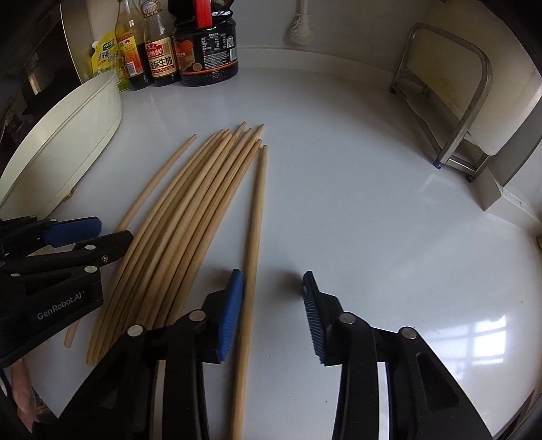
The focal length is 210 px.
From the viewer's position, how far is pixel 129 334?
61mm

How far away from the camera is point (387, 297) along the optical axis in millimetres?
122

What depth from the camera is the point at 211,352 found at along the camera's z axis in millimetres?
64

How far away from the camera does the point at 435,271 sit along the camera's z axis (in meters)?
0.129

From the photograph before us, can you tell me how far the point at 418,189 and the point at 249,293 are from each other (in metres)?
0.184

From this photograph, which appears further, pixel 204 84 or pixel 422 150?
pixel 204 84

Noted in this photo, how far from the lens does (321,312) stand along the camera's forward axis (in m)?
0.082

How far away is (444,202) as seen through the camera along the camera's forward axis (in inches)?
6.41

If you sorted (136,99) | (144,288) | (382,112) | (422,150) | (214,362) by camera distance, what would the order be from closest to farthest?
(214,362) → (144,288) → (422,150) → (382,112) → (136,99)

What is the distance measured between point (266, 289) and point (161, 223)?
9.1 cm

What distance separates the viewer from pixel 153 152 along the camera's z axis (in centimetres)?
18.2

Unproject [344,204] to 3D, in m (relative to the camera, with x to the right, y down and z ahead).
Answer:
(0.056, -0.020, 0.155)

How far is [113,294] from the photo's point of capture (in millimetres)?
111

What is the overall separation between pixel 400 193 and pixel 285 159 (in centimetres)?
11.1

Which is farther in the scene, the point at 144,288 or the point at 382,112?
the point at 382,112

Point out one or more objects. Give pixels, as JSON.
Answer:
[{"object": "tall white tub", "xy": [111, 98]}, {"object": "metal rack", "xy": [450, 101]}]

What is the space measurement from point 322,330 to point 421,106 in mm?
360

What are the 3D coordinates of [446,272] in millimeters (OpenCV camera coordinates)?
(148, 35, 129)
